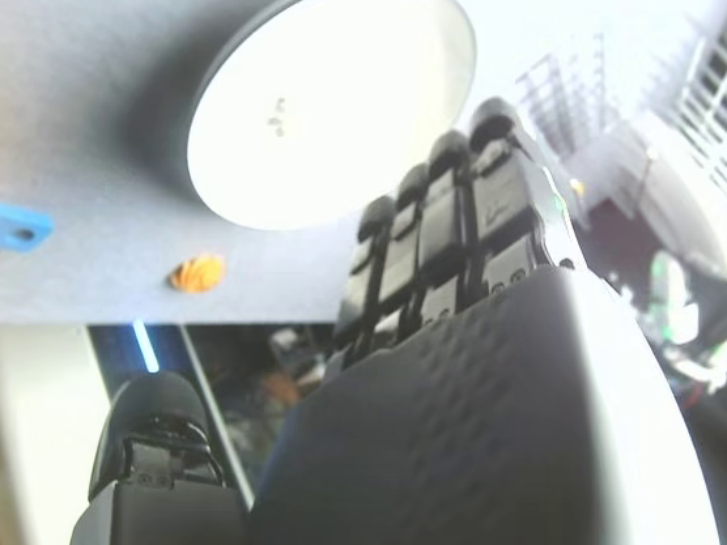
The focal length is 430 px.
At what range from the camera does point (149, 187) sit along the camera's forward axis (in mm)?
267

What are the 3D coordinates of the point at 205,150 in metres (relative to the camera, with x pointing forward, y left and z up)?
(0.239, 0.086, 0.066)

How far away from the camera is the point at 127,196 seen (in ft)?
0.869

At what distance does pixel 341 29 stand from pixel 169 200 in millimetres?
150

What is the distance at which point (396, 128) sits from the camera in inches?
12.00

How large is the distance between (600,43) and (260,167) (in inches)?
13.01

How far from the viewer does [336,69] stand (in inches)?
10.27

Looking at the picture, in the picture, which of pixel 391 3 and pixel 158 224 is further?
pixel 158 224

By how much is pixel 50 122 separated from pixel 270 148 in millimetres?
118

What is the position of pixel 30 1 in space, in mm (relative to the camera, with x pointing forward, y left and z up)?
(161, 123, 100)

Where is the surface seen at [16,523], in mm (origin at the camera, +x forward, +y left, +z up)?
(486, 398, -288)

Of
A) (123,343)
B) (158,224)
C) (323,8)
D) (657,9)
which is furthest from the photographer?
(123,343)

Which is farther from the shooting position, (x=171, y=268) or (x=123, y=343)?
(x=123, y=343)

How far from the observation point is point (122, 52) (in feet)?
0.636

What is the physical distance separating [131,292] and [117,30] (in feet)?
0.717

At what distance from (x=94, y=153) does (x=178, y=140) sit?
0.042 meters

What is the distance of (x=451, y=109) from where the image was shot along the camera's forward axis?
29.8 centimetres

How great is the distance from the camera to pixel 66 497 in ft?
1.640

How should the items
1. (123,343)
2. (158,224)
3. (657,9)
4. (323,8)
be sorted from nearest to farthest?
(323,8) < (158,224) < (657,9) < (123,343)

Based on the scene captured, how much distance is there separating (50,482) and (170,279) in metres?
0.346

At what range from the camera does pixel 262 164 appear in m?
0.287

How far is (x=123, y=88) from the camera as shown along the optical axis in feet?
0.681

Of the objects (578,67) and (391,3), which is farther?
(578,67)
